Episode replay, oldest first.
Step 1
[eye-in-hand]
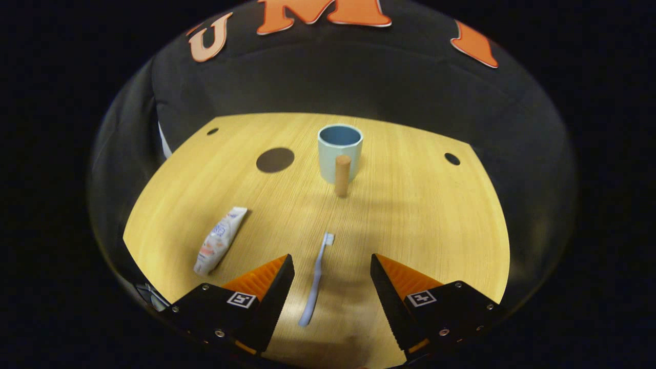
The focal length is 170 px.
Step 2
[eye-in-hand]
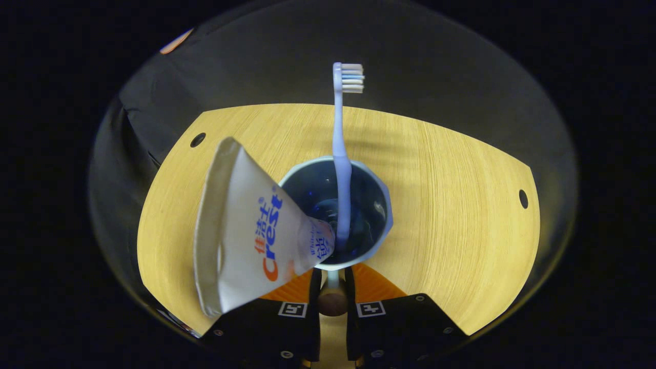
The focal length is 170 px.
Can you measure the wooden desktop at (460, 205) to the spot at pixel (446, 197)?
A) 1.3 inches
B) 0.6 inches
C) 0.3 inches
A)
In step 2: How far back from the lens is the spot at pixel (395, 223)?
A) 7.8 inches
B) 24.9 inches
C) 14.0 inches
A)
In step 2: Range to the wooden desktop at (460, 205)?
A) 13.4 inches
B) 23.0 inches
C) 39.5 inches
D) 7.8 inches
D)
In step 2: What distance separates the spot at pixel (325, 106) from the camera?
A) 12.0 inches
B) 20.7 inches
A)
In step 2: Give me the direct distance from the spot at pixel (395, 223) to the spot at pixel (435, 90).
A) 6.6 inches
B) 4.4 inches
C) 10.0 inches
C)
